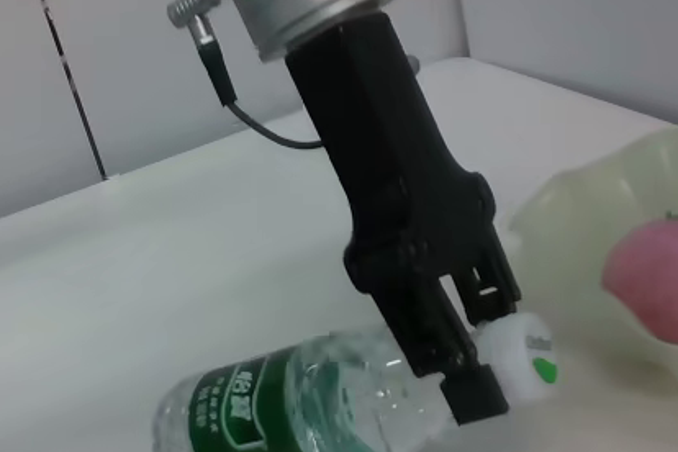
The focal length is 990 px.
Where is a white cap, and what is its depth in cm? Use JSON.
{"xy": [519, 356], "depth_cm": 35.3}
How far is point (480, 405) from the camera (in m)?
0.358
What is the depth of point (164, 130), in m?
0.905
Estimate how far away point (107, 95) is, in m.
0.873
